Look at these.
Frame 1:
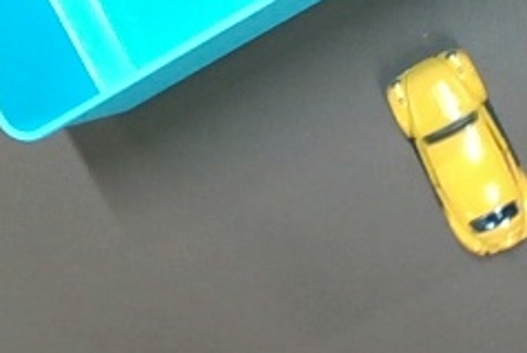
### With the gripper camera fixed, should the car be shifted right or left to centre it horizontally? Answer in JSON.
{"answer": "left"}

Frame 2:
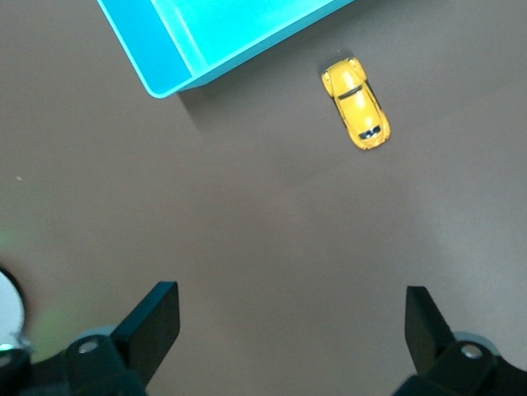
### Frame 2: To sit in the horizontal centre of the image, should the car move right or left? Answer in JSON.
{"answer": "left"}

